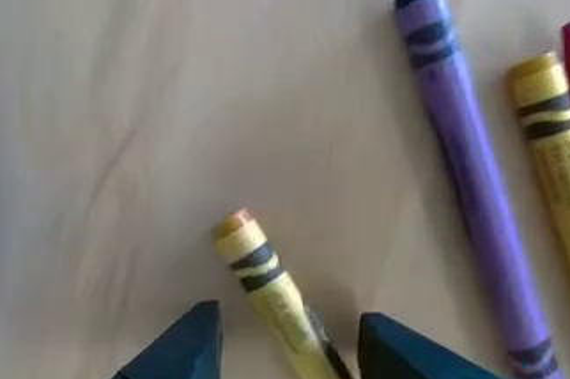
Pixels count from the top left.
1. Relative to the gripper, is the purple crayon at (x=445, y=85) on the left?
No.
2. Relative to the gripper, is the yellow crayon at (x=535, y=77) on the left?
No.
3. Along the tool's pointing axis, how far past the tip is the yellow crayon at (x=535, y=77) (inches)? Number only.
0.4
